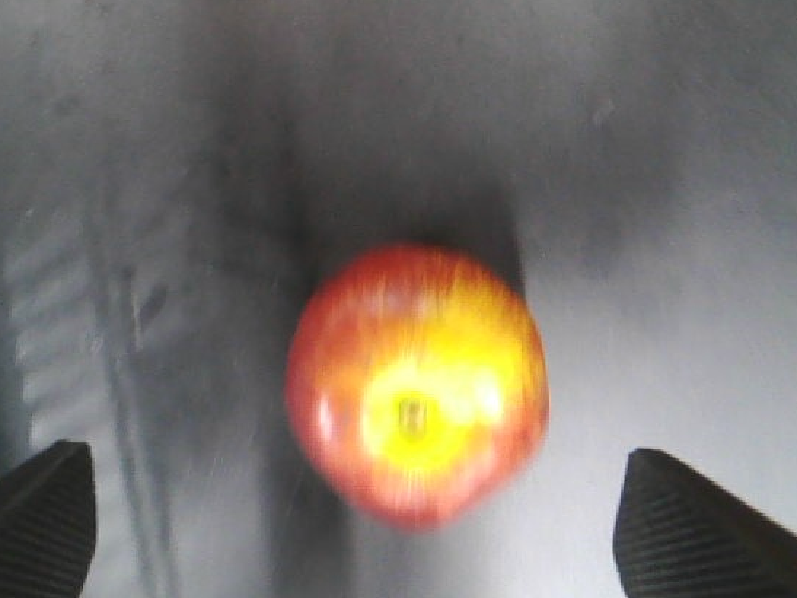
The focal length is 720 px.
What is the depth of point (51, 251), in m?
0.290
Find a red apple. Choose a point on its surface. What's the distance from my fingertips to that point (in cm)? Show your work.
Where the fingertips would meet: at (359, 497), depth ≈ 12.0 cm
Red apple: at (417, 393), depth ≈ 17.7 cm
Ahead = object depth - fingertip depth = 17.7 - 12.0 = 5.7 cm
Right of the fingertips ≈ 1.4 cm
Down from the fingertips ≈ -1.1 cm
Straight-line distance = sqrt(ahead^2 + right^2 + down^2) = sqrt(5.7^2 + 1.4^2 + (-1.1)^2) = 6.0 cm
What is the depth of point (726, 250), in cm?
23.9
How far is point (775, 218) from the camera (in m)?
0.235
